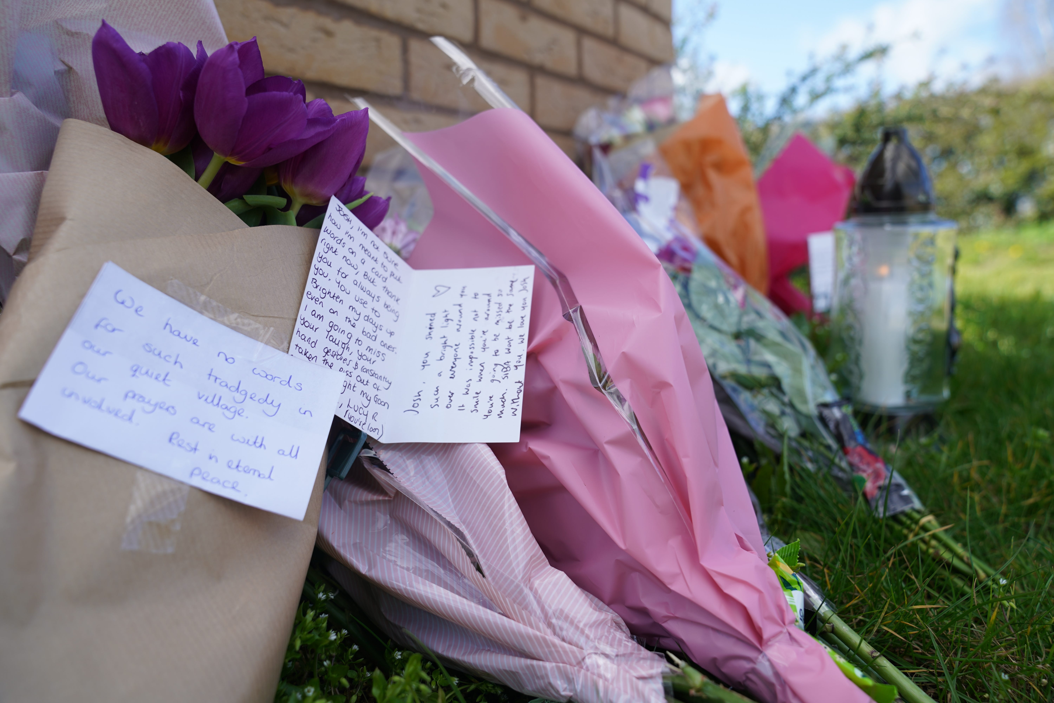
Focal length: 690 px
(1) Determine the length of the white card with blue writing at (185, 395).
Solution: around 11.1 cm
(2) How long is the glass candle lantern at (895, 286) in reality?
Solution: around 27.8 cm
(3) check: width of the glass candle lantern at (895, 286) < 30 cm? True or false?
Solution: true
